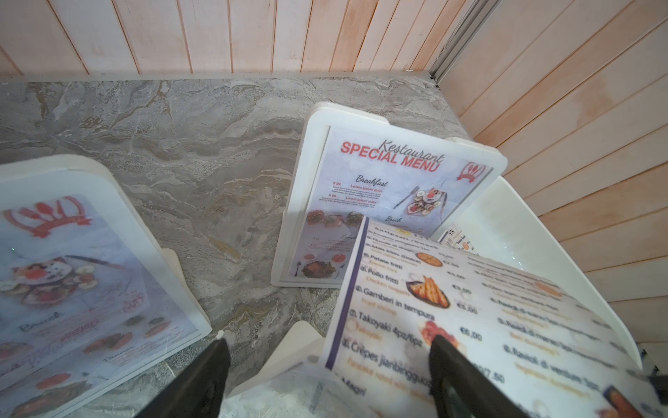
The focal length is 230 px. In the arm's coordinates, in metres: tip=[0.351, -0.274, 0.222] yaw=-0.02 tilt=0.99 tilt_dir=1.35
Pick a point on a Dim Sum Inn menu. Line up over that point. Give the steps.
Dim Sum Inn menu: pixel (470, 307)
Where the gripper would land: (328, 346)
Offset right in the image ~ 0.086 m
Offset up in the image ~ 0.018 m
Image right, in the arm's axes = (cos(yaw), sin(yaw)) = (cos(-0.02), sin(-0.02)) = (1.000, -0.020)
Image up, in the arm's axes = (-sin(yaw), cos(yaw)) = (0.020, 1.000)
Move = offset right * image right + offset up * image up = 0.086 * (1.000, -0.020) + 0.018 * (0.020, 1.000) = (0.086, 0.016) m
Goal = tip + move = (0.351, -0.274) + (0.086, 0.016) = (0.437, -0.258) m
Length of the move = sqrt(0.086**2 + 0.016**2) = 0.087 m
Lined up before moving (within 0.02 m)? 0.087 >= 0.02, so no
